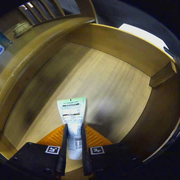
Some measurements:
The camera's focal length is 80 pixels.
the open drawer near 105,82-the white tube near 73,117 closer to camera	The white tube
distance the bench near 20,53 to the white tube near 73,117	6.2 inches
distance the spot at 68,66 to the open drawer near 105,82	4.3 inches
